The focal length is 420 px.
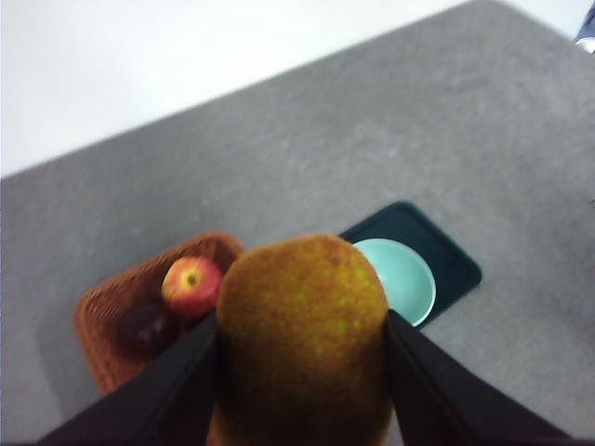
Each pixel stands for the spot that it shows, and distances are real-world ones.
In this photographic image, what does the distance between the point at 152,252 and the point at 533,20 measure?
94.9cm

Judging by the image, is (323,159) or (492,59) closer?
(323,159)

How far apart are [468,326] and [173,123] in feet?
1.830

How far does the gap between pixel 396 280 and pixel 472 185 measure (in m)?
0.228

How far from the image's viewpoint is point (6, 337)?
0.502 metres

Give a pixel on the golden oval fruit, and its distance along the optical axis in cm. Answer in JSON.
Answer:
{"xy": [303, 335], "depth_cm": 9.8}

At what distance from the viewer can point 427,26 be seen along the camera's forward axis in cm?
91.9

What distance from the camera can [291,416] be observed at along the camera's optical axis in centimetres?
9.7

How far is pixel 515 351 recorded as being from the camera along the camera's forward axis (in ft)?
1.677

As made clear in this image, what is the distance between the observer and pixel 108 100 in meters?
0.654

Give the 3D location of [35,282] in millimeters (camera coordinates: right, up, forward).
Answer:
(-345, -76, 545)

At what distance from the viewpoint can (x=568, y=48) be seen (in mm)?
888

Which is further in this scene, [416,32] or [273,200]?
[416,32]

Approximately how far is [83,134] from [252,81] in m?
0.304

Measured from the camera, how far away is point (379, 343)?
4.20 inches

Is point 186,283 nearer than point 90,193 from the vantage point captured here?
Yes

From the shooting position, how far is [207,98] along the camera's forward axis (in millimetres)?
756

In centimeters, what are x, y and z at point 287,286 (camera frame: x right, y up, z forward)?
(-0.4, -1.5, 10.3)
